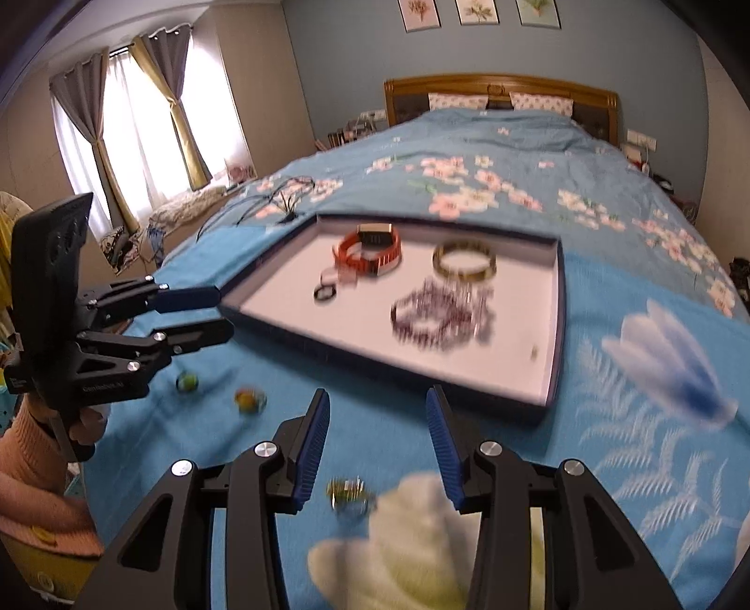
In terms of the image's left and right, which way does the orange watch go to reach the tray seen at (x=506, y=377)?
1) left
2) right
2
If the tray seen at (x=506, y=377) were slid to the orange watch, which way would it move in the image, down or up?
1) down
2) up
2
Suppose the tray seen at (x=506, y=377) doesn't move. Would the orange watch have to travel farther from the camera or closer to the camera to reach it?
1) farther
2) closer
2
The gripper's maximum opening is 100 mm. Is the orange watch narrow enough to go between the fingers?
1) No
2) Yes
2
